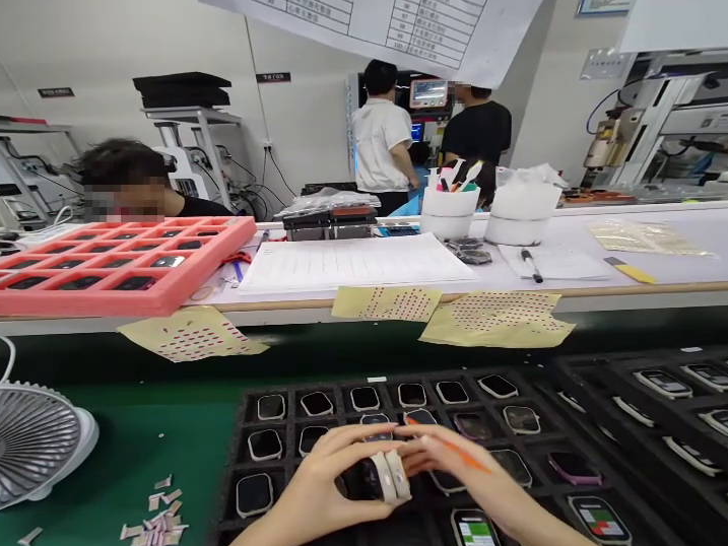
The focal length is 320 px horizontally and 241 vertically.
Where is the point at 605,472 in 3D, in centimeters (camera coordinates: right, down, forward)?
(26.6, 29.3, 34.8)

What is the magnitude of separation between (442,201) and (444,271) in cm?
19.2

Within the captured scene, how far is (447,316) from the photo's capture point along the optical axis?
0.411 metres

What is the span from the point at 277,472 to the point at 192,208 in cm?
116.8

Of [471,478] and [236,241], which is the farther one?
[236,241]

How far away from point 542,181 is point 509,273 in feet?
0.627

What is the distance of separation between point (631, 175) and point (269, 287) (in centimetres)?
160.7

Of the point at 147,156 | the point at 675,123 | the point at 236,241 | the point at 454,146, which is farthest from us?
the point at 454,146

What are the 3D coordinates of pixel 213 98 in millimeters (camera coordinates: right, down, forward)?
(-919, -1382, 2058)

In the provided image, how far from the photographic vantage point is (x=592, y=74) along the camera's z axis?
8.604 feet

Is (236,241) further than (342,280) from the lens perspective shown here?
Yes

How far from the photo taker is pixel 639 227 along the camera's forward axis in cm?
64.7

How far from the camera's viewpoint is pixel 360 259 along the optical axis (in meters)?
0.487

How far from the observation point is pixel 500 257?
49.7 centimetres

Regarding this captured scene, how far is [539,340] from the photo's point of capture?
1.454ft

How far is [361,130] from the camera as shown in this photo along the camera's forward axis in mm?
2045

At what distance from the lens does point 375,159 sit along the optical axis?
206.6cm

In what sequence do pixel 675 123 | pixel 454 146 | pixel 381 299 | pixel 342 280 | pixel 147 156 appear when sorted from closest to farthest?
pixel 381 299
pixel 342 280
pixel 147 156
pixel 675 123
pixel 454 146

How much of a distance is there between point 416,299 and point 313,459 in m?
0.240

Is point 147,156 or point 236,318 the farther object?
point 147,156

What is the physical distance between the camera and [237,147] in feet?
9.544

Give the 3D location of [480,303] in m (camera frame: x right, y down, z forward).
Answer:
(0.139, 0.051, 0.401)

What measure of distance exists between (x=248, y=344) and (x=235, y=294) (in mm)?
106
